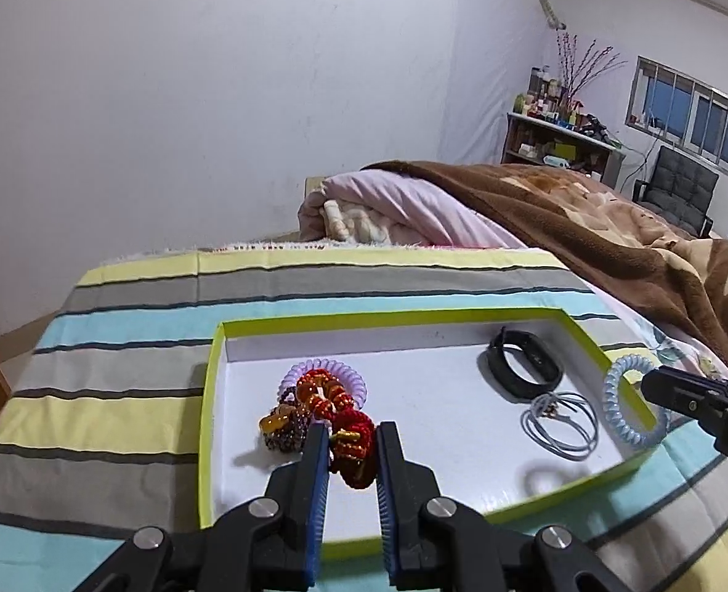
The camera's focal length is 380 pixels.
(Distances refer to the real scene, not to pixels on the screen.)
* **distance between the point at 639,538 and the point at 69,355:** 17 in
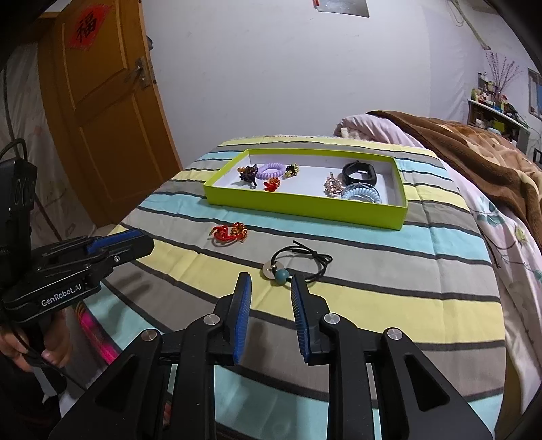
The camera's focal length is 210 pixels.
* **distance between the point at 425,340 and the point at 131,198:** 61 in
